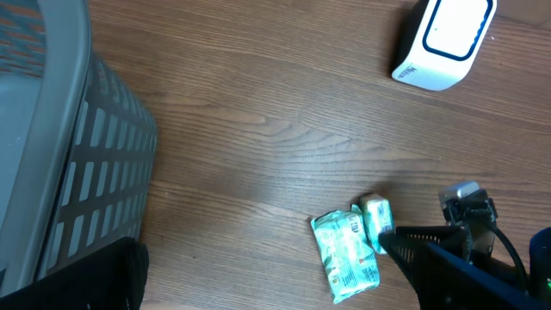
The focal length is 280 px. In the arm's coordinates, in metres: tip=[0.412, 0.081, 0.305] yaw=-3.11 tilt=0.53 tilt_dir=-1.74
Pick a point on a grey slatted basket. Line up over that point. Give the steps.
Grey slatted basket: pixel (84, 133)
Spot straight below the gripper: (250, 191)
Gap right in the image ≈ -0.109 m
Gap up in the image ≈ 0.050 m
Image right, in the arm's axes = (cos(yaw), sin(yaw)) = (cos(-3.11), sin(-3.11)) = (-1.000, -0.032)
Image up, in the arm's axes = (-sin(yaw), cos(yaw)) = (0.032, -1.000)
Move = gap right × image right + gap up × image up = -0.109 × (-1.000, -0.032) + 0.050 × (0.032, -1.000) = (0.111, -0.047) m
Goal = tip + move = (0.412, 0.081) + (0.111, -0.047) = (0.523, 0.034) m
Distance to move = √(0.111² + (-0.047)²) = 0.121 m
Already lined up (within 0.02 m)? 0.121 ≥ 0.02, so no
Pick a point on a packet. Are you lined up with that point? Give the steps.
Packet: pixel (347, 254)
Spot straight below the gripper: (250, 191)
Gap right in the image ≈ 0.132 m
Gap up in the image ≈ -0.084 m
Image right, in the arm's axes = (cos(yaw), sin(yaw)) = (cos(-3.11), sin(-3.11)) = (-1.000, -0.032)
Image up, in the arm's axes = (-sin(yaw), cos(yaw)) = (0.032, -1.000)
Move = gap right × image right + gap up × image up = 0.132 × (-1.000, -0.032) + (-0.084) × (0.032, -1.000) = (-0.135, 0.080) m
Goal = tip + move = (0.412, 0.081) + (-0.135, 0.080) = (0.277, 0.161) m
Distance to move = √((-0.135)² + 0.080²) = 0.157 m
Lined up (within 0.02 m)? 0.157 ≥ 0.02, so no
